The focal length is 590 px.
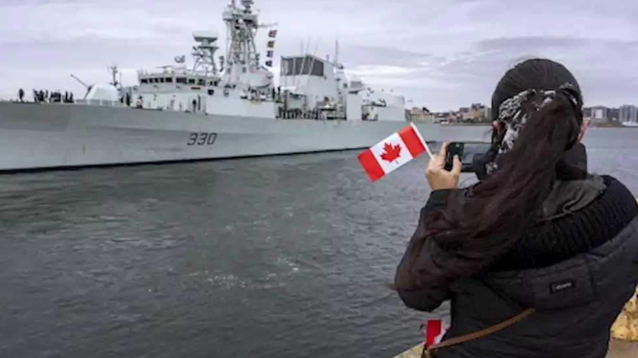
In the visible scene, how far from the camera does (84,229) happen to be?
14.0 metres

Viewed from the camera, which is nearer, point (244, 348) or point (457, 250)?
point (457, 250)

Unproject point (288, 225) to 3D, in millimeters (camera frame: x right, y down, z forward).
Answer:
(-780, 1157, 14893)

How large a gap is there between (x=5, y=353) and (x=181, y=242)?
5937mm

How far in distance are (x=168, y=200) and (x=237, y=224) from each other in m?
4.60

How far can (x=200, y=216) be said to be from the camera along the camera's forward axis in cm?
1588

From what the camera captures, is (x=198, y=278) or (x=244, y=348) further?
(x=198, y=278)

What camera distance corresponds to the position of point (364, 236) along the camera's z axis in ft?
44.9

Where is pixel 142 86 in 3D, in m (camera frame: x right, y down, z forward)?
(-9.72, -5.11, 32.01)

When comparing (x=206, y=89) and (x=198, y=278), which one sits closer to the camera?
(x=198, y=278)

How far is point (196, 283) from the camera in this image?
9513 millimetres

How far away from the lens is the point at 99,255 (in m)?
11.3

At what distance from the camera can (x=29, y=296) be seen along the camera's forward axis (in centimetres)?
879

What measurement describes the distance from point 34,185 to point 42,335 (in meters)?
15.9

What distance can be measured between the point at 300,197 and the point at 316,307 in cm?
1179

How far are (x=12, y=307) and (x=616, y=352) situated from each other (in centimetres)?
768

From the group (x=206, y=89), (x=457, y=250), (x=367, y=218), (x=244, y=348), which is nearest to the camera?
(x=457, y=250)

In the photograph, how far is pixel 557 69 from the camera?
155 cm

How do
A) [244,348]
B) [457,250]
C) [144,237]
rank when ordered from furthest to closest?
[144,237] → [244,348] → [457,250]

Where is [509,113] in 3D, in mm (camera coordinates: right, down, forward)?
(473, -165, 1510)

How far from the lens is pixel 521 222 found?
139 centimetres

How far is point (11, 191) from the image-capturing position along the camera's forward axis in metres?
20.1

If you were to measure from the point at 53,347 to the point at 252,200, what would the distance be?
1234 centimetres
